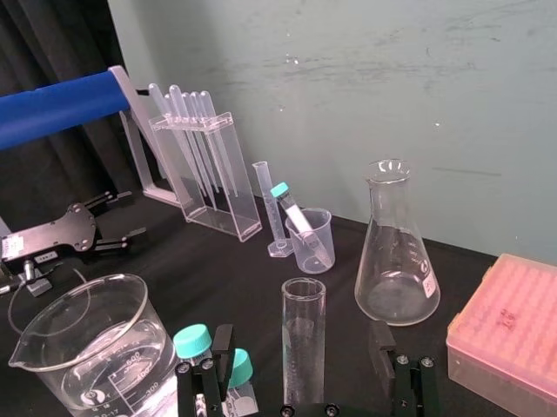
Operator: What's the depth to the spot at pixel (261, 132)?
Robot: About 98.9 cm.
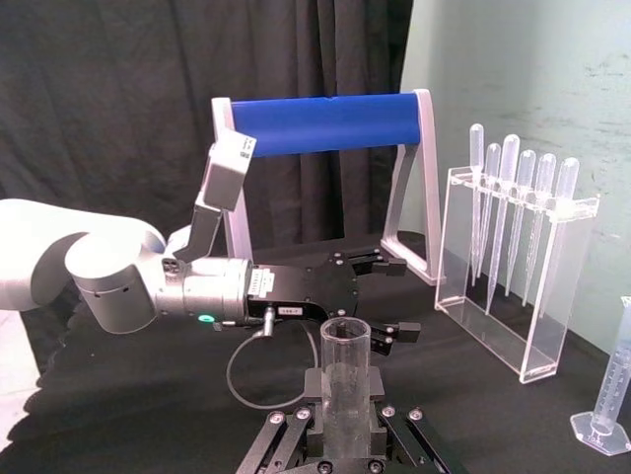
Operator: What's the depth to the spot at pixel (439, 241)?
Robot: About 57.2 cm.
